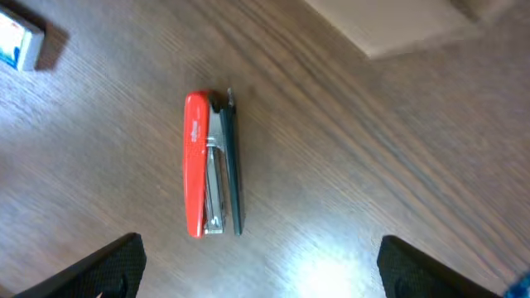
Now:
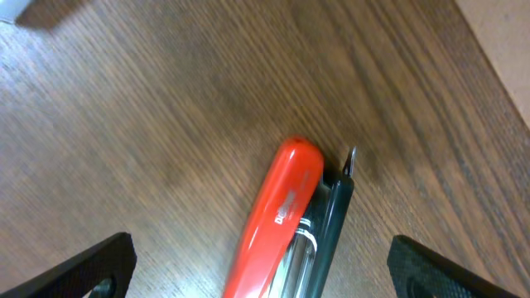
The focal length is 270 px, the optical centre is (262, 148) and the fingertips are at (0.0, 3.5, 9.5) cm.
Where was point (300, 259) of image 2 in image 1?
[219, 161]
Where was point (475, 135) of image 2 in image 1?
[318, 56]
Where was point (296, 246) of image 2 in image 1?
[213, 154]
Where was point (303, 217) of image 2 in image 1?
[208, 135]
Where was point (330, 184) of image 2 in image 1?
[218, 112]
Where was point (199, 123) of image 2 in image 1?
[146, 98]
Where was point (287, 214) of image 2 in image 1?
[197, 135]
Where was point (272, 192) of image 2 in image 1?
[186, 125]
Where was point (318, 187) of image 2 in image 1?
[210, 115]
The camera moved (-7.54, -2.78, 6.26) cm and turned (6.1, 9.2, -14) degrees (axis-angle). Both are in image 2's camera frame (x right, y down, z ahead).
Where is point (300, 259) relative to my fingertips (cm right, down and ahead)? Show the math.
Match in image 1: (219, 161)
Lens distortion: small
With the camera's turn undone = (219, 161) rotated by (-6.1, -9.2, 14) degrees = (167, 174)
Shift in x = 167 - 300 = -133 px
Pixels from centre = 167 - 262 = -95 px
Depth = (focal length · move right - pixels from centre · move ahead) / shift = (270 · (-7.54) - (-95) · 6.26) / (-133) = (-2035.8 - (-594.7)) / (-133) = -1441.1 / (-133) = 10.8 cm
Right of the camera = (x - centre x) · depth / focal length = (300 - 262) · 10.8 / 270 = 1.5 cm
Down from the camera = (y - centre y) · depth / focal length = (259 - 148) · 10.8 / 270 = 4.4 cm
Offset = (right, down, depth) - fingertips = (1.5, 4.4, 10.8) - (0.0, 3.5, 9.5) = (1.5, 0.9, 1.3) cm
Between the fingers? maybe
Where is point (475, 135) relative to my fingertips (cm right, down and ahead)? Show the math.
Match in image 1: (318, 56)
Lens distortion: small
With the camera's turn undone = (318, 56) rotated by (-6.1, -9.2, 14) degrees = (289, 99)
Shift in x = 289 - 475 = -186 px
Pixels from centre = 289 - 262 = 27 px
Depth = (focal length · move right - pixels from centre · move ahead) / shift = (270 · (-7.54) - 27 · 6.26) / (-186) = (-2035.8 - 169.02) / (-186) = -2204.82 / (-186) = 11.9 cm
Right of the camera = (x - centre x) · depth / focal length = (475 - 262) · 11.9 / 270 = 9.4 cm
Down from the camera = (y - centre y) · depth / focal length = (135 - 148) · 11.9 / 270 = -0.6 cm
Offset = (right, down, depth) - fingertips = (9.4, -0.6, 11.9) - (0.0, 3.5, 9.5) = (9.4, -4.1, 2.4) cm
Between the fingers? no
